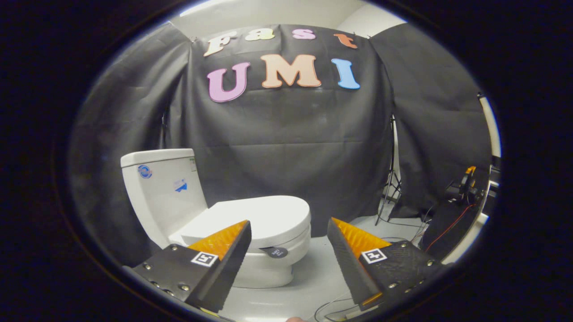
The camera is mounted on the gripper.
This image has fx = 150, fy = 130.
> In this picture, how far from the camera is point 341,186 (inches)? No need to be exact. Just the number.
34
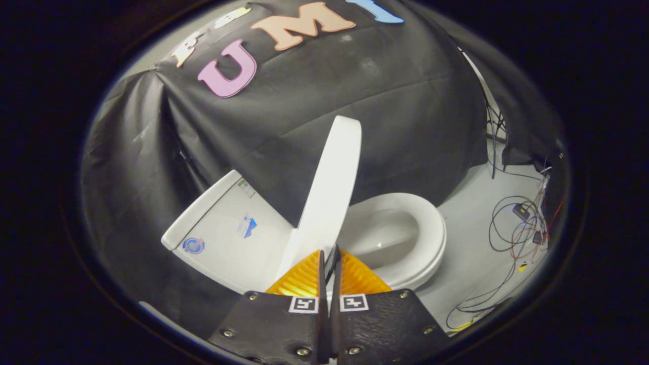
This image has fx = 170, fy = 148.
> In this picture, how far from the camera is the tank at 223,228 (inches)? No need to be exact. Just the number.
13
